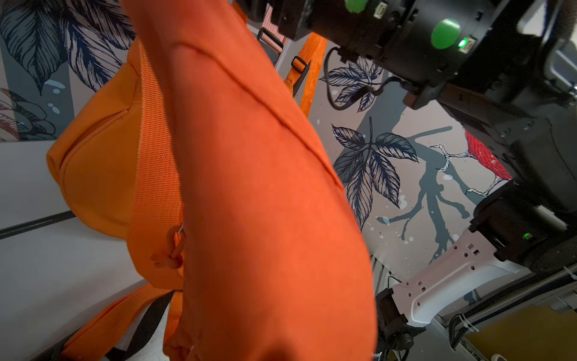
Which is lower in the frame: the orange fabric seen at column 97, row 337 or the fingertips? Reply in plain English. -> In the frame, the orange fabric seen at column 97, row 337 appears lower than the fingertips.
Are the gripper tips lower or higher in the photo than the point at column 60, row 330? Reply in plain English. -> The gripper tips are higher in the photo.
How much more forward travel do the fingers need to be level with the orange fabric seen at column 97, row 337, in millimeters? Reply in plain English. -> Counting only the direction the gripper points, the orange fabric seen at column 97, row 337 is ahead of the jaw tips by 79 millimeters.
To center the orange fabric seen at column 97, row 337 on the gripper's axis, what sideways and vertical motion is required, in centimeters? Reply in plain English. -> In the tool frame, pointing the fingers straight at the orange fabric seen at column 97, row 337 calls for a shift of 23.9 centimeters left and 19.6 centimeters down.
